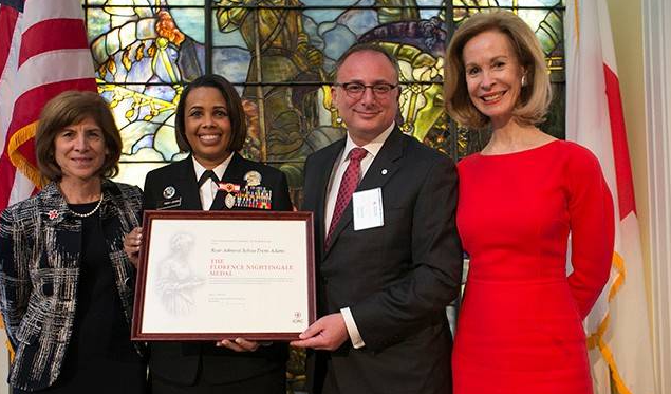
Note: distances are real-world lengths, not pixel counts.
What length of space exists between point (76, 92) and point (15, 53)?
988 mm

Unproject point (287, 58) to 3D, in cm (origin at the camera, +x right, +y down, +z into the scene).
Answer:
(-28, -81, 350)

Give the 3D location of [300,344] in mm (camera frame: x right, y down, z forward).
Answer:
(-95, 404, 1614)

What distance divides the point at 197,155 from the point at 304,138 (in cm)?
155

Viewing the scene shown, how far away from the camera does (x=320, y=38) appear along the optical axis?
3.51 meters

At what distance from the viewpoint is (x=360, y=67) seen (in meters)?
1.81

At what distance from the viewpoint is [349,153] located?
185 centimetres

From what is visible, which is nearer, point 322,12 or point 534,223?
point 534,223

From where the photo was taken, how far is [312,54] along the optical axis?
11.5 ft

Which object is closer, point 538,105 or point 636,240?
point 538,105

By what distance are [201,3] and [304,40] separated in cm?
65

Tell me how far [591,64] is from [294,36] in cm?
163

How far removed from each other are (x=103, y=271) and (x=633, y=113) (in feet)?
8.36

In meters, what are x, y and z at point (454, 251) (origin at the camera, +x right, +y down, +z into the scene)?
(0.34, 0.16, 1.69)

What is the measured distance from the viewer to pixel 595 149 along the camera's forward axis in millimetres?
2731

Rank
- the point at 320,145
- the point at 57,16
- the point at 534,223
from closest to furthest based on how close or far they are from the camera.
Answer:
the point at 534,223 < the point at 57,16 < the point at 320,145

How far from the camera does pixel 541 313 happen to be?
1.60 m

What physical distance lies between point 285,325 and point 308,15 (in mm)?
2365

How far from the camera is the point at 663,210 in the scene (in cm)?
278

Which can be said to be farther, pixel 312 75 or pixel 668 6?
pixel 312 75

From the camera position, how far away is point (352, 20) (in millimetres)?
3534

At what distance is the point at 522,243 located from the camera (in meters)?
1.60

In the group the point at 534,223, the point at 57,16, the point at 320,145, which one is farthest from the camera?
the point at 320,145
